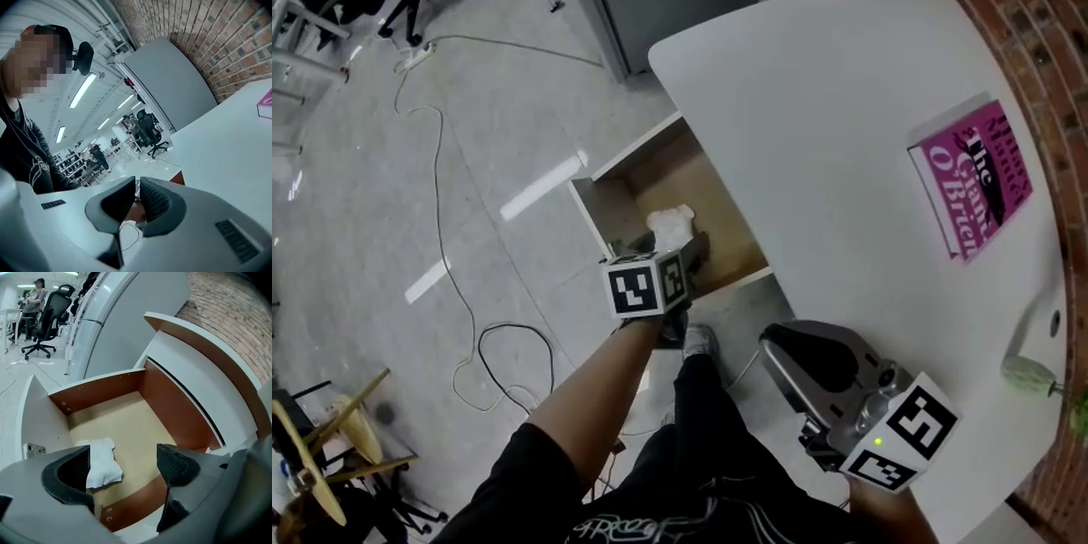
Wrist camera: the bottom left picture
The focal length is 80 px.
### How far away from the viewer does the open desk drawer at (x=129, y=414) sit? Reply in plain English.
The open desk drawer at (x=129, y=414) is at a depth of 255 mm.

### 300 mm — is the spot at pixel (x=116, y=426) closer than that to the camera? Write 1 for yes and 0 for no.
1

### The spot at pixel (x=183, y=356) further away than the spot at pixel (x=137, y=440)? Write 1 for yes and 0 for no.
0

### Estimate the distance between the camera and the spot at pixel (x=188, y=347). Reply in plain English.
The spot at pixel (x=188, y=347) lies at roughly 131 mm from the camera.

### What is the depth separation between the spot at pixel (x=52, y=439) and the spot at pixel (x=61, y=440), the farther of the two? Reply in plain English.
The extra depth of the spot at pixel (x=61, y=440) over the spot at pixel (x=52, y=439) is 30 mm.

### For this image, determine the depth of the spot at pixel (x=115, y=476). Reply in plain English.
The distance between the lens and the spot at pixel (x=115, y=476) is 143 mm.

